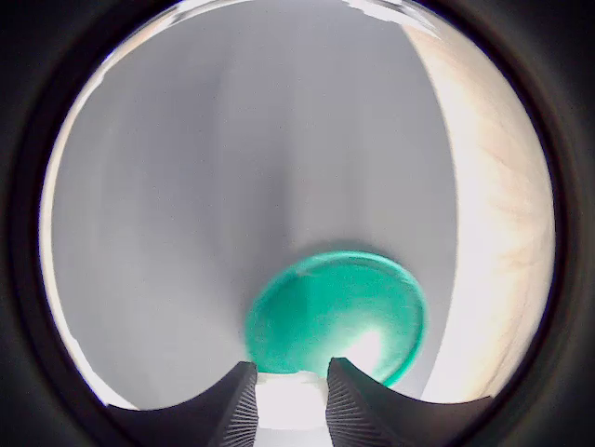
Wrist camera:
> How far off is the green lid seen at (335, 312) from whoever took this picture?
about 4.2 inches
> Give me the direct distance from the green lid seen at (335, 312) to point (492, 247).
about 4.1 inches
> distance camera point (460, 378)
about 4.4 inches
> Tell me if point (386, 40) is beyond 9 inches from the camera. True or false?
false
> depth of point (379, 140)
about 4.4 inches
> i need the depth for point (220, 329)
about 4.3 inches
